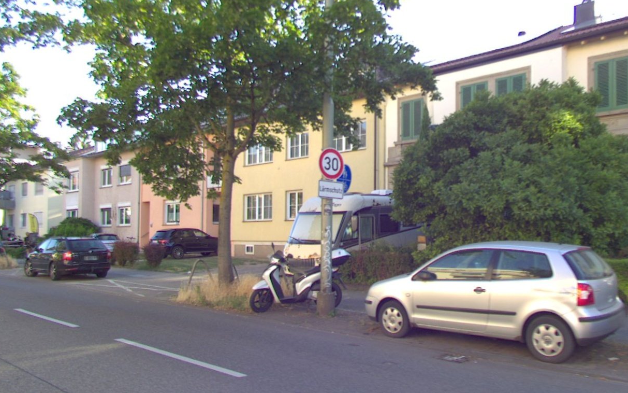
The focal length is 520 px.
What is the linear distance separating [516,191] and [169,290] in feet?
33.5

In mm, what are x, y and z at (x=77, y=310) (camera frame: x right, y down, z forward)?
(-4846, 2299, 11018)

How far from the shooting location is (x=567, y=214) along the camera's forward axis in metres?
9.86

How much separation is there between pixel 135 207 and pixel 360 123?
30532mm

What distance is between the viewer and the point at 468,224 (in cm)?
1140

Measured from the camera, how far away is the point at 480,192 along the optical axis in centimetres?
1065

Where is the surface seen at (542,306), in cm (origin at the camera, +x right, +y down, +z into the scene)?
(284, 133, 614)

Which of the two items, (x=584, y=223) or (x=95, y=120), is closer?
(x=584, y=223)

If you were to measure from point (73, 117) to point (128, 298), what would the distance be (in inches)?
181

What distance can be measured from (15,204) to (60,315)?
5524 centimetres

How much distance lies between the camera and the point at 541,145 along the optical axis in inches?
448

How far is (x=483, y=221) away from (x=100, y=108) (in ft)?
35.1

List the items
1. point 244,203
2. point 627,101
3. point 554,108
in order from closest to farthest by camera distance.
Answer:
point 554,108
point 627,101
point 244,203

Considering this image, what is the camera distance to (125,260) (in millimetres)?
24064

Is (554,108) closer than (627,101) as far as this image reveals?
Yes

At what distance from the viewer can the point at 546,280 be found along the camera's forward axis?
20.4 ft

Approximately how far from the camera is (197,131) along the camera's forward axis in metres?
13.2

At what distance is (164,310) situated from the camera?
11417mm

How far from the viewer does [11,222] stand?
59643 millimetres

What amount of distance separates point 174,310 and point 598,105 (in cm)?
1084

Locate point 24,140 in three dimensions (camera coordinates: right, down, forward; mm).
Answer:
(-13334, -2495, 25330)

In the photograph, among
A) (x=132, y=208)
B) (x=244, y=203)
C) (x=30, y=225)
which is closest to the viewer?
(x=244, y=203)

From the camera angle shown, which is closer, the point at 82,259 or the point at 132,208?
the point at 82,259
